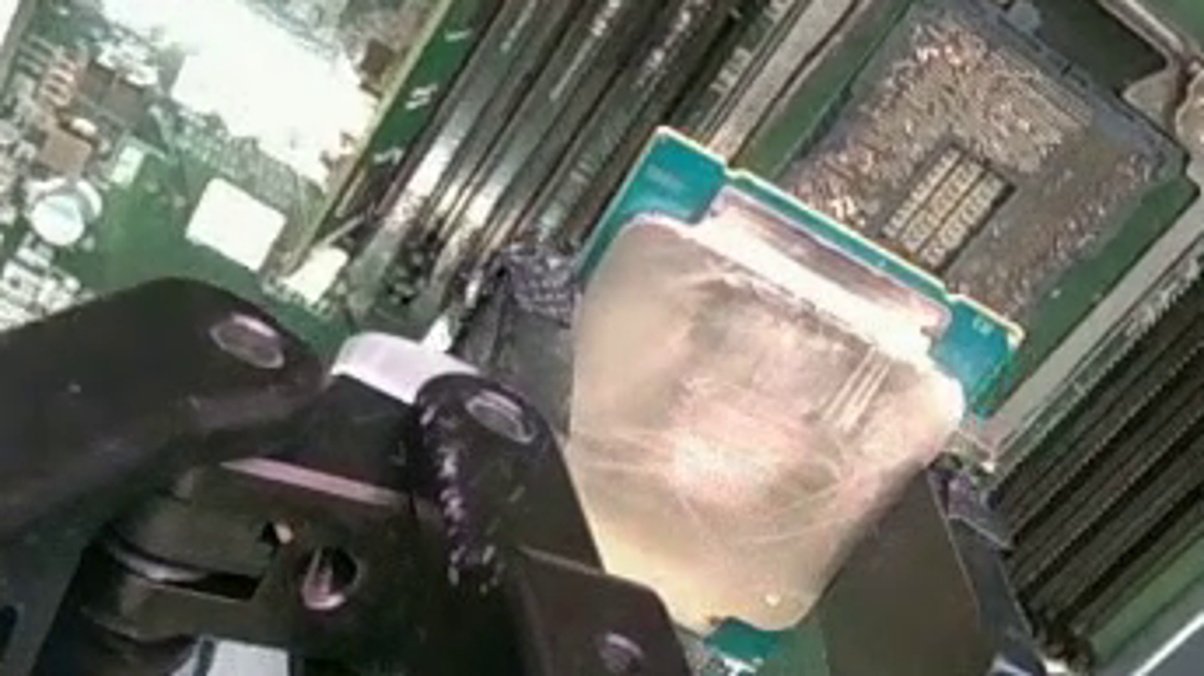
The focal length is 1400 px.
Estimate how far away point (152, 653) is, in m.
0.099
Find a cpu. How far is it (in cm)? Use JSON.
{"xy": [743, 429], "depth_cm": 14.6}
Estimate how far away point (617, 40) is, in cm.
21.0
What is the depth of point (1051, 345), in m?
0.238
